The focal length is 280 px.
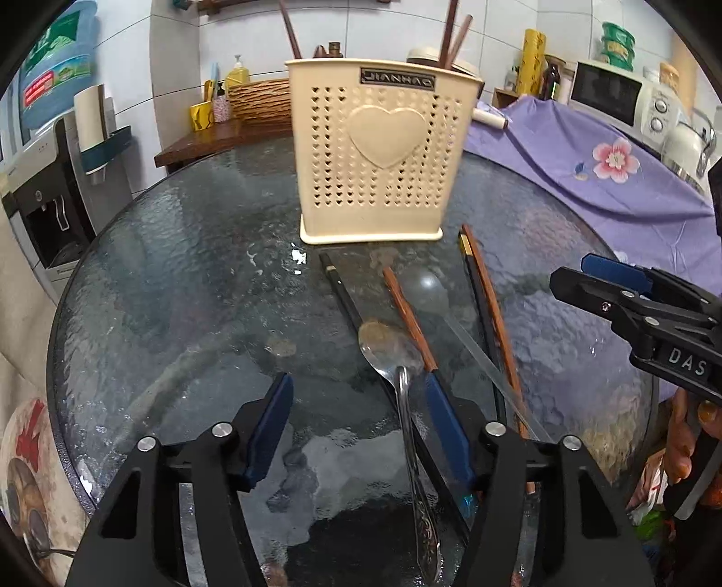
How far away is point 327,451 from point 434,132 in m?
0.220

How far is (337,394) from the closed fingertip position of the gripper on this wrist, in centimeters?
2.7

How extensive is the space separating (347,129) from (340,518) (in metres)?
0.232

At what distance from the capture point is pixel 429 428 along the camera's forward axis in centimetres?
13.6

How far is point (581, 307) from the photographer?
0.110 meters

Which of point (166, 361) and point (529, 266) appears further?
point (529, 266)

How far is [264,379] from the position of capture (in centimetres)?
15.1

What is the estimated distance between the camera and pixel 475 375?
0.519 ft

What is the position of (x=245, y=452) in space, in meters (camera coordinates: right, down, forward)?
(-0.033, 0.043, 0.066)

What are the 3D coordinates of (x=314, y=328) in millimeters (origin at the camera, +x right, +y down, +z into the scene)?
(-30, 16, 179)

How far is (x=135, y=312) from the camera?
176 millimetres

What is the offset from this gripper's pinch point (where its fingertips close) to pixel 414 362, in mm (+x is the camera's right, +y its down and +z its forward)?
(31, -2, 20)

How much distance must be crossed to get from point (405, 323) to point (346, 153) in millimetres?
130

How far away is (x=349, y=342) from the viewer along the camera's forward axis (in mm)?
173

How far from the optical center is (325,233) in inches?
9.28

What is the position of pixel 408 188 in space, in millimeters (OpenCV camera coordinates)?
(39, -96, 213)

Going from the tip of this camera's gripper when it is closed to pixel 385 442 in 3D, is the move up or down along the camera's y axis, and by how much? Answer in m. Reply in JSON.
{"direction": "down", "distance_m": 0.037}

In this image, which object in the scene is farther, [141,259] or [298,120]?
[141,259]

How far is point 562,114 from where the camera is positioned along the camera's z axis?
58.5 cm

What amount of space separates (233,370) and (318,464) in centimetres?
7.6

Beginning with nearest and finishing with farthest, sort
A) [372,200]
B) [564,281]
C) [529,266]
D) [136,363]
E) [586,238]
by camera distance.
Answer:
[564,281] → [136,363] → [372,200] → [529,266] → [586,238]

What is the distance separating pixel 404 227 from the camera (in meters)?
0.242

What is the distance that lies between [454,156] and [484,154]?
0.605 meters

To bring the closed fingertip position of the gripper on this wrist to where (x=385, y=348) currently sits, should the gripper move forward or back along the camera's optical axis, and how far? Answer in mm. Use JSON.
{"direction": "forward", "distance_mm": 27}

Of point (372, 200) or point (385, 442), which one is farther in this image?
point (372, 200)

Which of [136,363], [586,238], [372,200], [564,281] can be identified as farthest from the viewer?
[586,238]

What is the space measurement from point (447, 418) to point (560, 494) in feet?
0.156
